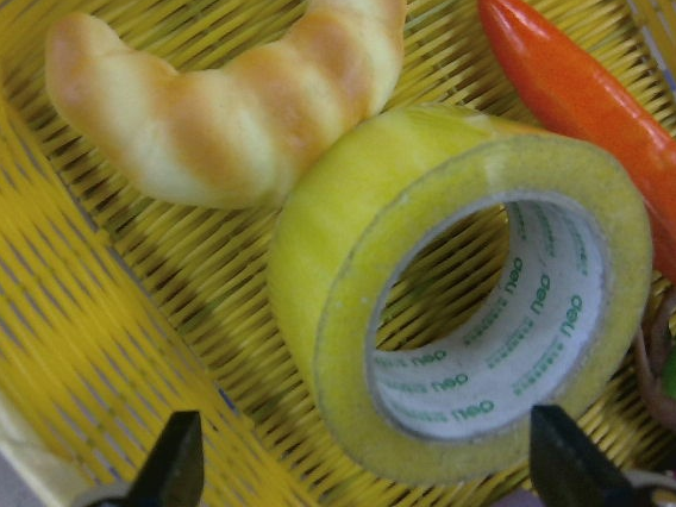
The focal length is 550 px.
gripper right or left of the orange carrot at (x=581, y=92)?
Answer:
left
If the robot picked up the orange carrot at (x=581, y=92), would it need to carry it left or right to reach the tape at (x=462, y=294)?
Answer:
left
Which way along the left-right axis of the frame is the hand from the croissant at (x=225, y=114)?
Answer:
right
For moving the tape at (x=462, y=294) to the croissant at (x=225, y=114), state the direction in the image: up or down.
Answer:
up
